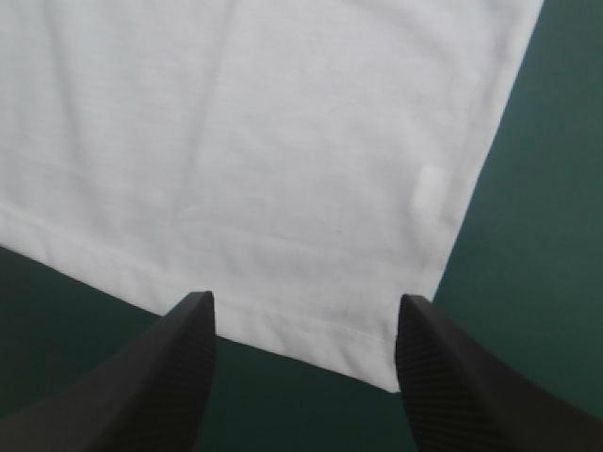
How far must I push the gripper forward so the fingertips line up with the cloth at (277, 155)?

11 centimetres

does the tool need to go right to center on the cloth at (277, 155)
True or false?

false

